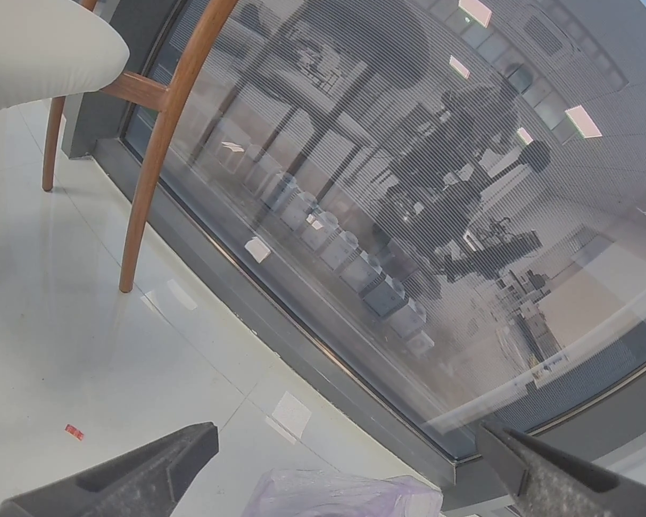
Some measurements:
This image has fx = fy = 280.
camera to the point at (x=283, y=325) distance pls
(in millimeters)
About 685 mm from the camera.
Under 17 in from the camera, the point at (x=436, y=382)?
no
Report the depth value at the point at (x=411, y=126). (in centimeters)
I'd estimate 47.1 cm.
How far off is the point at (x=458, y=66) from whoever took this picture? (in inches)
16.0 in from the camera.
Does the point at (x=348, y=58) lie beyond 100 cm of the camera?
no
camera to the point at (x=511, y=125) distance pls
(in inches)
It's about 16.0 in away.
